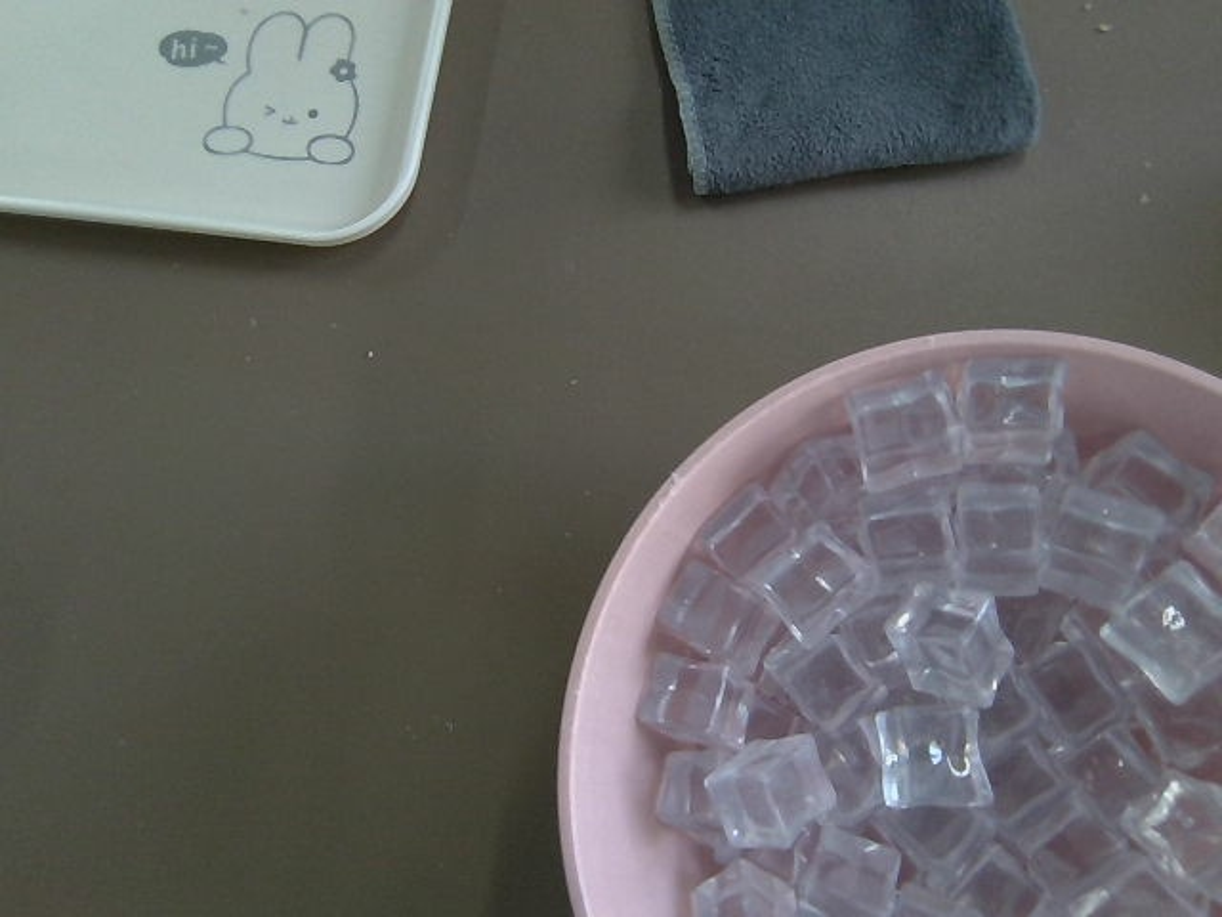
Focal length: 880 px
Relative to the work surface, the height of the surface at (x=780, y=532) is 6.2 centimetres.
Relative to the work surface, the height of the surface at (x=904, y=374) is 9.0 centimetres.
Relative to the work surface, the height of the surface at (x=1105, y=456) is 7.6 centimetres.
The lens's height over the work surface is 30.0 centimetres.
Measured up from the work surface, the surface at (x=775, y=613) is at 5.9 centimetres.
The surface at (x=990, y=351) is 9.5 centimetres above the work surface.
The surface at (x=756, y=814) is 6.0 centimetres above the work surface.
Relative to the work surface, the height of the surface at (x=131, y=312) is 0.0 centimetres.
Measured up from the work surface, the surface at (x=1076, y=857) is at 6.0 centimetres.
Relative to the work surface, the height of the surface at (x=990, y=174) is 0.0 centimetres.
